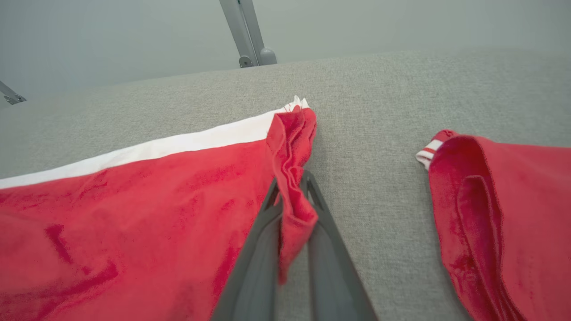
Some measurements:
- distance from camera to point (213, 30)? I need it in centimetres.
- approx. 54.5 centimetres
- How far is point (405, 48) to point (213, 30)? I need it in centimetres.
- approx. 47.5 centimetres
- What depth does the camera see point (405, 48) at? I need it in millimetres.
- approx. 528 millimetres
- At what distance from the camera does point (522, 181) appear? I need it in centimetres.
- approx. 10.1 centimetres
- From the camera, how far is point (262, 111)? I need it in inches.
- approx. 9.0 inches
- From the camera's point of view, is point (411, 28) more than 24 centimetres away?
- yes
